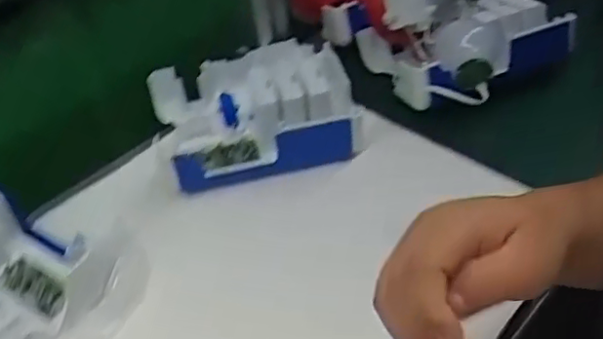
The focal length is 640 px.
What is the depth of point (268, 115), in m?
0.57
